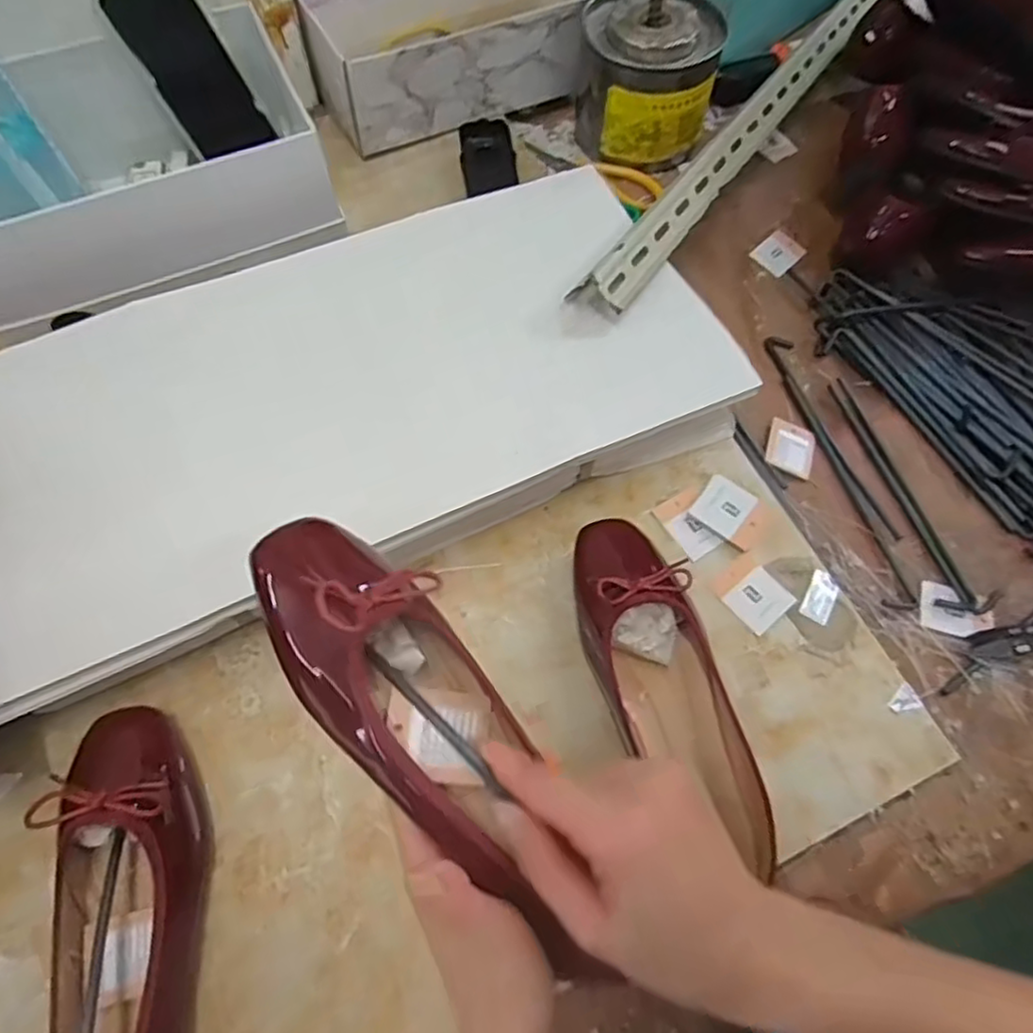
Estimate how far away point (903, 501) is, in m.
0.521
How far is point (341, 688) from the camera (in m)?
0.276
